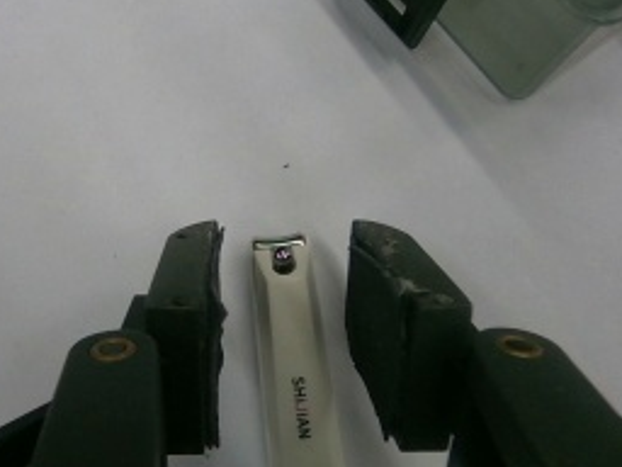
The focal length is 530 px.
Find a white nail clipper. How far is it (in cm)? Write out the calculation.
Position in the image: (292, 400)
Endpoints: (269, 407), (332, 400)
Size in pixels = √((332 - 269)² + (407 - 400)²) = 63 px
Real size ≈ 1.2 cm
Depth = focal length · real size / size in pixels = 530 · 1.2 / 63 = 10.1 cm
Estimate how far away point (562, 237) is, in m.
0.117
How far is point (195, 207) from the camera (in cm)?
12.0
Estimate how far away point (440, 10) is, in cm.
12.1
